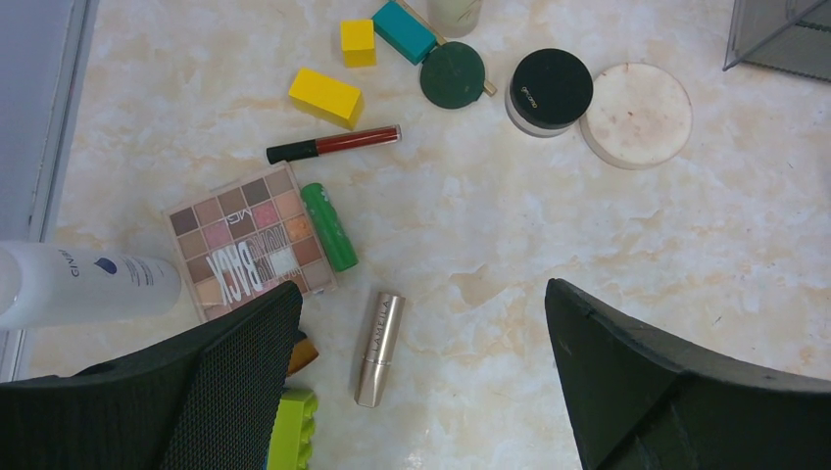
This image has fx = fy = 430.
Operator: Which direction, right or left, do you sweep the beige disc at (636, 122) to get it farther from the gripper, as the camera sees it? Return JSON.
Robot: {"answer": "right"}
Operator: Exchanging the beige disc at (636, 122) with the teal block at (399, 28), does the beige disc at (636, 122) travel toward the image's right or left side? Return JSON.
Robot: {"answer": "left"}
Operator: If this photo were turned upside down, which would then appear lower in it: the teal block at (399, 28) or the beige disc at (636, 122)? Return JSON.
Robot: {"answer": "the teal block"}
